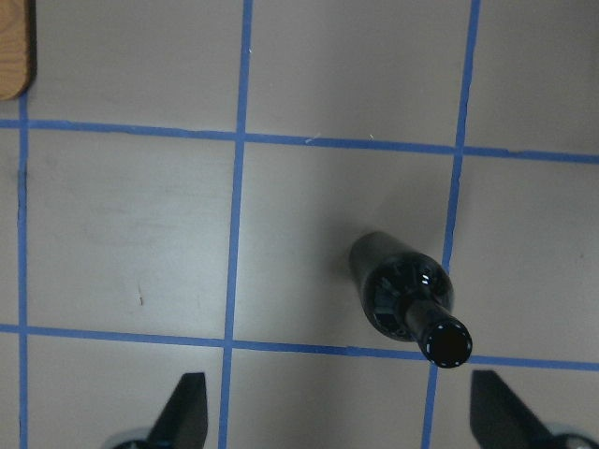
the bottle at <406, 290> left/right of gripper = right
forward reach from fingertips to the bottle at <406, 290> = 16 cm
